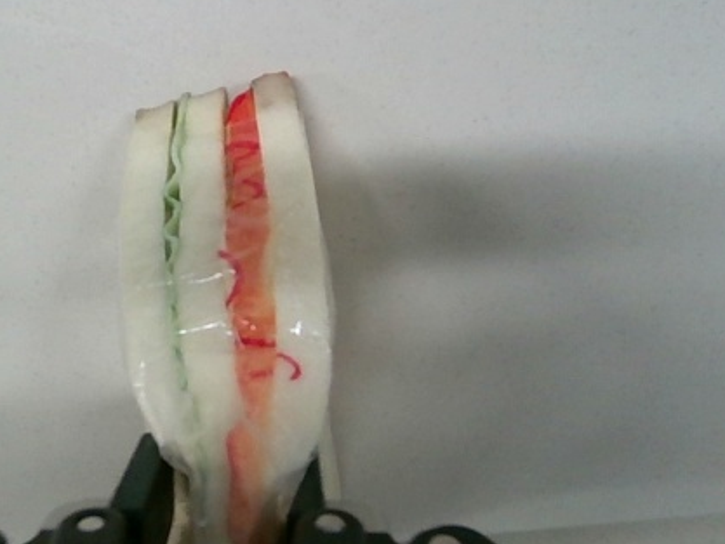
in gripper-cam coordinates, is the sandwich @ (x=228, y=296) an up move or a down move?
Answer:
up
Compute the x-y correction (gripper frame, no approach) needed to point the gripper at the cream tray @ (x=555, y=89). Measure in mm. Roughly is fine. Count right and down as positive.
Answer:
+91, -93
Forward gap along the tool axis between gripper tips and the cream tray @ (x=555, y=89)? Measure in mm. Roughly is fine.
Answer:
44
